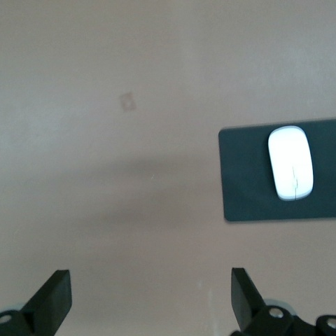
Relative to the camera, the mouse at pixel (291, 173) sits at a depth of 420 mm.
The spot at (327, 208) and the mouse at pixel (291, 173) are 94 mm apart.
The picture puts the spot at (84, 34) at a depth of 453 mm.
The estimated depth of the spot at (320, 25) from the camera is 396 mm.
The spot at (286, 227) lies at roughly 456 mm from the camera.
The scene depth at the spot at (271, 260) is 470 mm.
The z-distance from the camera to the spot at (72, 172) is 500 mm.
